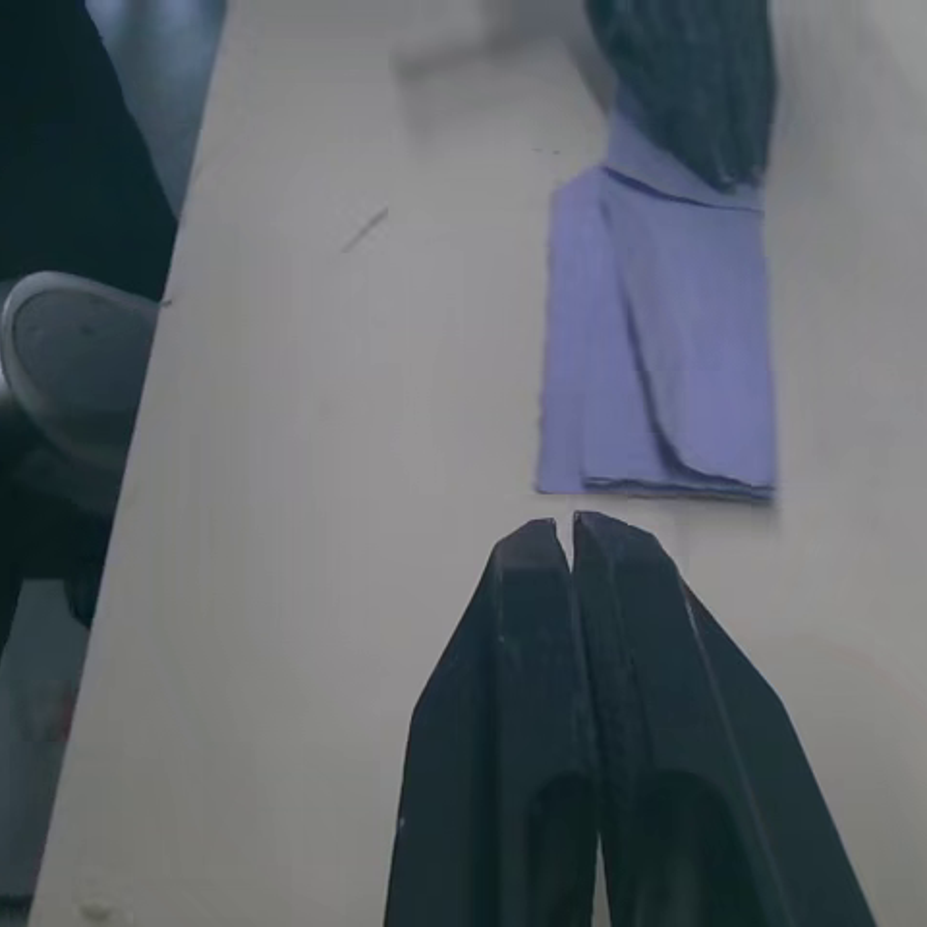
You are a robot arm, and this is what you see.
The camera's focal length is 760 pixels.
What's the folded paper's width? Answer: The folded paper: about 0.044 meters.
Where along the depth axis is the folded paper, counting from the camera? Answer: The folded paper sits about 0.145 meters away.
